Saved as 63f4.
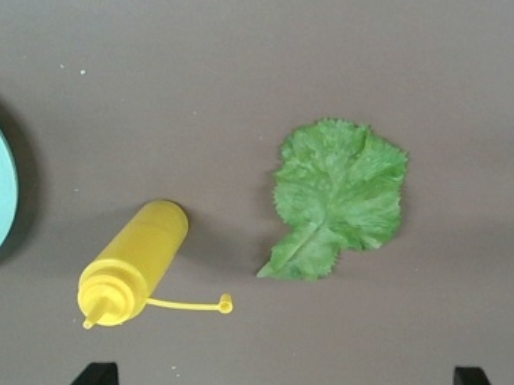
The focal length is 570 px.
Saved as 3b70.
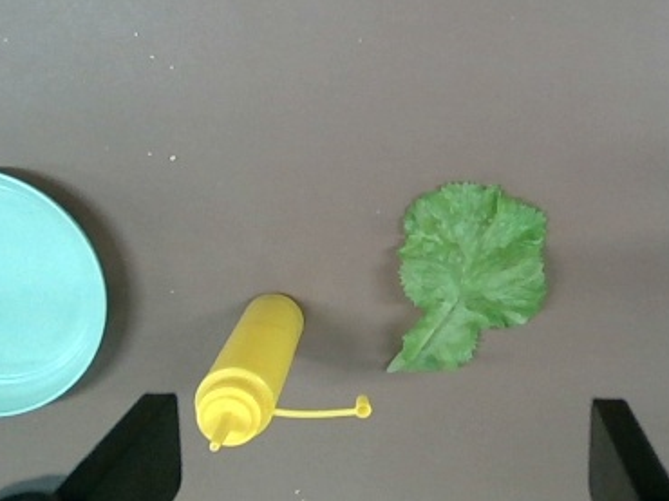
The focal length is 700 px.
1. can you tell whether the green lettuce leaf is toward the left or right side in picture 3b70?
Right
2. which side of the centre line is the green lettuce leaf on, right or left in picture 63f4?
Right
